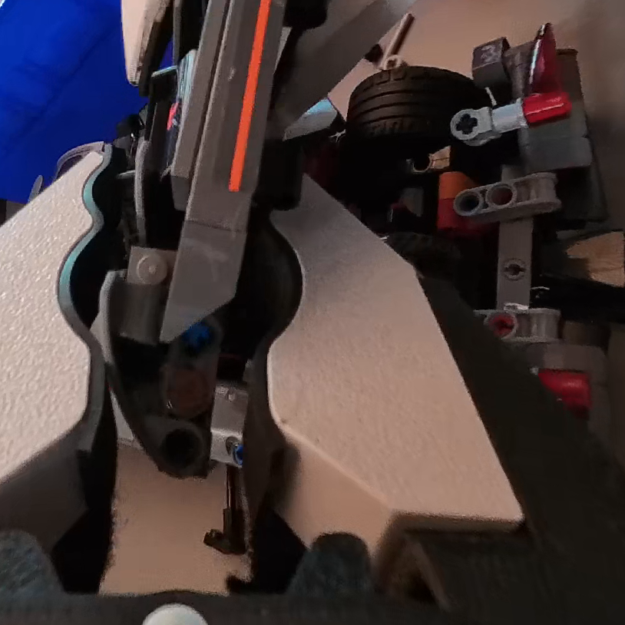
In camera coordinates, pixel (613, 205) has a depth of 18.9 cm.
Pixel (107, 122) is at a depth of 32.4 cm.
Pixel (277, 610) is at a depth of 5.6 cm.
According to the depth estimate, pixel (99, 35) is 27.5 cm from the camera.
